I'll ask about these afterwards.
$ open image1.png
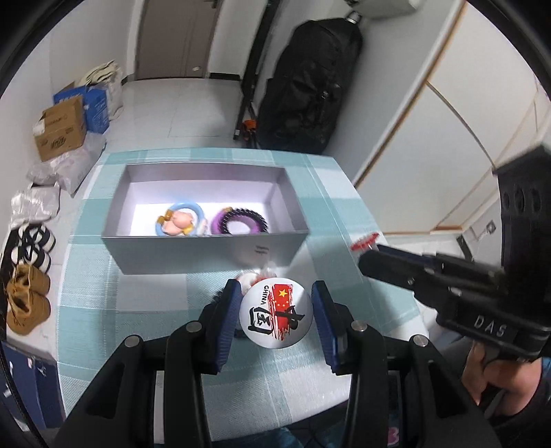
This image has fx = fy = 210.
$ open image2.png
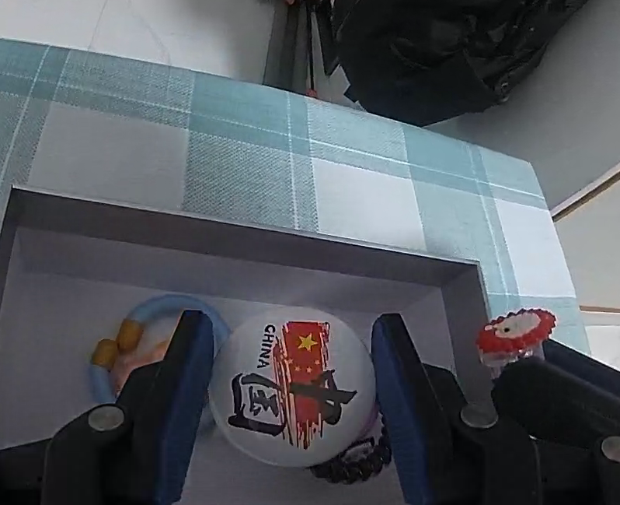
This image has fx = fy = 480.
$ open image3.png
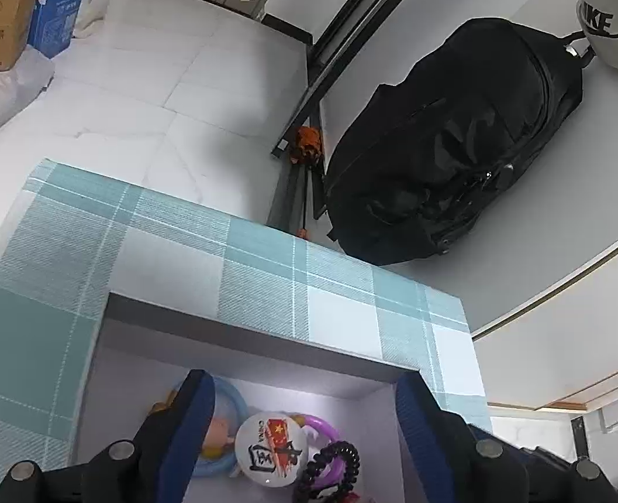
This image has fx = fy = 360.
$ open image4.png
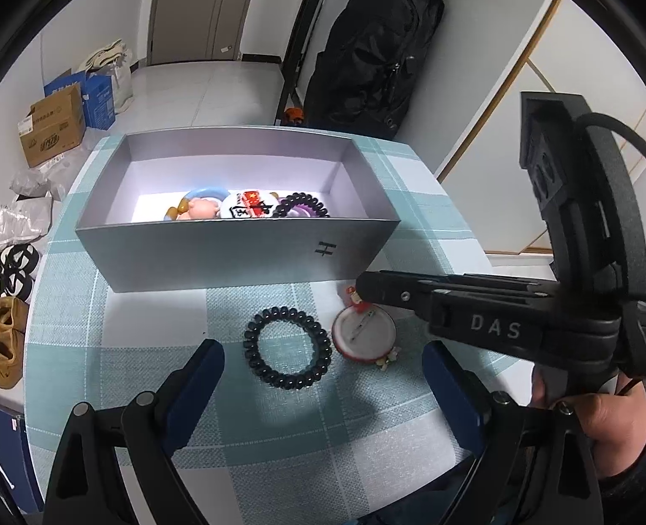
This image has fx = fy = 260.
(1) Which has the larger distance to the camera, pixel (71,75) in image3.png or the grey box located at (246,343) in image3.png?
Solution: pixel (71,75) in image3.png
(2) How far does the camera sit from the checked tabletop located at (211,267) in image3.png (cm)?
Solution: 24.8
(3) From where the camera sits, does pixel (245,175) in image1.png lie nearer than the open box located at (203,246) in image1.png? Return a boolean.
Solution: False
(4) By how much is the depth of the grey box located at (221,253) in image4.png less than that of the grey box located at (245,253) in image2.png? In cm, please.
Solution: 3.8
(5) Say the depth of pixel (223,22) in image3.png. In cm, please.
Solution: 170.2
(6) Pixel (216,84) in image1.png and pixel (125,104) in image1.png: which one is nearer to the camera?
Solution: pixel (125,104) in image1.png
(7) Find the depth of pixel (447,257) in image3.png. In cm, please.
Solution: 55.5
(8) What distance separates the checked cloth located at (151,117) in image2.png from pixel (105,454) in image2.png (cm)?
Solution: 19.5
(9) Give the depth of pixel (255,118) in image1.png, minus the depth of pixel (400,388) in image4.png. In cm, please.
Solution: 105.6
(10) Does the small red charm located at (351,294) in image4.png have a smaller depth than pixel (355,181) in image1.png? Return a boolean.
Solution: True
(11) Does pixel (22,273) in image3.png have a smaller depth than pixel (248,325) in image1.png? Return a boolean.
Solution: False
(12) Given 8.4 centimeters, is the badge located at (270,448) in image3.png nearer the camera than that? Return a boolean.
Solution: False
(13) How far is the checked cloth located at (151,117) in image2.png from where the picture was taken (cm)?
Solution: 22.9
